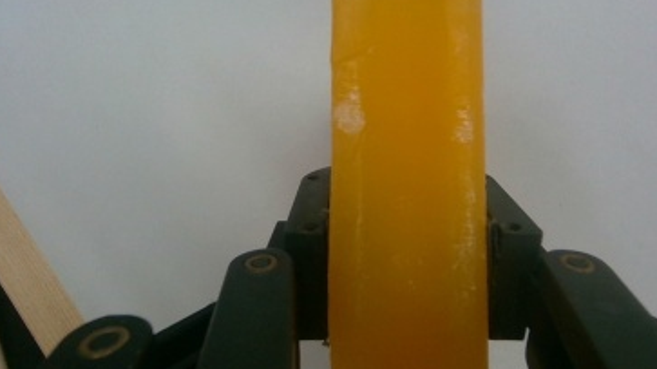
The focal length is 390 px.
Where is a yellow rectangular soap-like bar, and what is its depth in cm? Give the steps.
Pixel: (408, 219)
Endpoints: (332, 181), (484, 178)
Size in the image = √((484 − 332)² + (181 − 178)²) = 152 px
Actual size ≈ 2.9 cm
Depth = focal length × actual size ÷ size in the image = 390 × 2.9 ÷ 152 = 7.4 cm
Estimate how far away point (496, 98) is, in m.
0.18
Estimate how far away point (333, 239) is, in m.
0.07
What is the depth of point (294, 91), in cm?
17.7
